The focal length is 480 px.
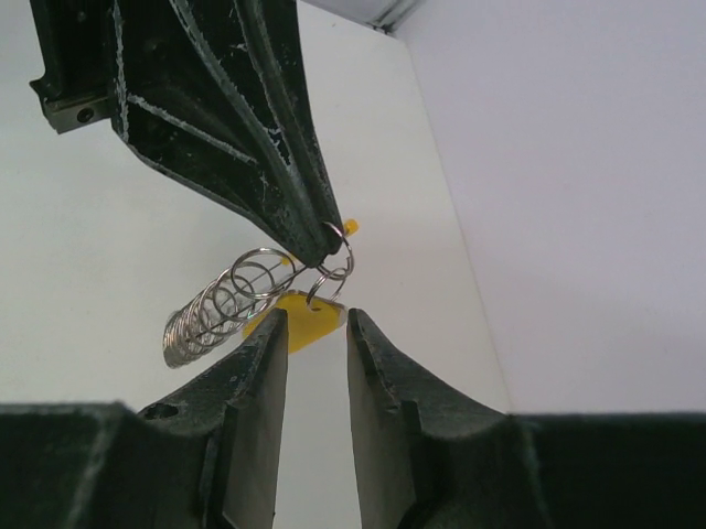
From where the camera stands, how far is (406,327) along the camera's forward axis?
0.639 m

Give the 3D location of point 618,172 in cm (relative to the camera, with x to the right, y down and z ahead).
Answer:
(33.8, -11.8, 62.5)

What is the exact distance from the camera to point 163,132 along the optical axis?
0.518 feet

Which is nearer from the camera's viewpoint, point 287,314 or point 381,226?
point 287,314

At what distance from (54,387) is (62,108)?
0.290 m

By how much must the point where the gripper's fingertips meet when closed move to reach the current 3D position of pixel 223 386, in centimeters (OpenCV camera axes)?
(-1.2, 0.5, -6.5)

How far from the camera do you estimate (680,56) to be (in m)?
0.572

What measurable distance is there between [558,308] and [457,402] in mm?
663

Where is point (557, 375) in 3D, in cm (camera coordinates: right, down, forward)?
(28.9, 15.7, 69.0)

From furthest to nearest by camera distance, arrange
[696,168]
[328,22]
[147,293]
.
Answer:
[328,22] > [696,168] > [147,293]

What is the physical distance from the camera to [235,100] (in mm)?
133

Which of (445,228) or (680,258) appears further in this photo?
(445,228)

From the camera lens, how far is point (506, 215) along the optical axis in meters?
0.738

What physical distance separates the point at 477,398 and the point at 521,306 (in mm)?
153

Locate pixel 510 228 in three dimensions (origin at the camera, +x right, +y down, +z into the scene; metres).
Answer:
(0.237, -0.054, 0.735)

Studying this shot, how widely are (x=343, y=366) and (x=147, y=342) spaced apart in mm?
226

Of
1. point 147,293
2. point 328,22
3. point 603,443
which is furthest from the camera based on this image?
point 328,22

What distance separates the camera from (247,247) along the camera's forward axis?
0.512 meters

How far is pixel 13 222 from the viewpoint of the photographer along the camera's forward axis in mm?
369

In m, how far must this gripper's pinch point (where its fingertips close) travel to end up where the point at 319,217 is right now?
0.032

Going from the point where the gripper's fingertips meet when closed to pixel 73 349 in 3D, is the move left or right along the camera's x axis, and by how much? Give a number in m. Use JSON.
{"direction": "left", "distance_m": 0.216}

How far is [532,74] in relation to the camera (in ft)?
2.303

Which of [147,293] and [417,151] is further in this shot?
[417,151]

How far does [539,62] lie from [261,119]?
2.220 ft

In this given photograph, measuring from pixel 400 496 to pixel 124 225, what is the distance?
43.8 cm

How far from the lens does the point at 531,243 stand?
71.3 cm

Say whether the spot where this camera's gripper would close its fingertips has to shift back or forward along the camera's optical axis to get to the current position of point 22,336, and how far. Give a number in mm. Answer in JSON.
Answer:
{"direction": "forward", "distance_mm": 201}
